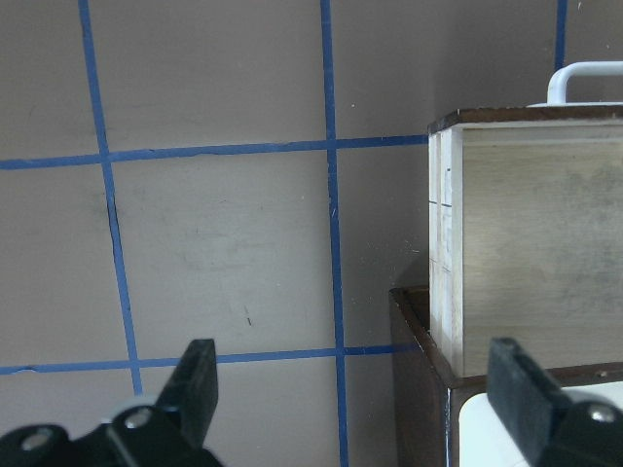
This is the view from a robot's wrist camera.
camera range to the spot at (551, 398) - 108 mm
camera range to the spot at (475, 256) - 380 mm
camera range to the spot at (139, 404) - 529 mm
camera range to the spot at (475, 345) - 390 mm
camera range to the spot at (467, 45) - 462 mm
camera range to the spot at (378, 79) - 466 mm
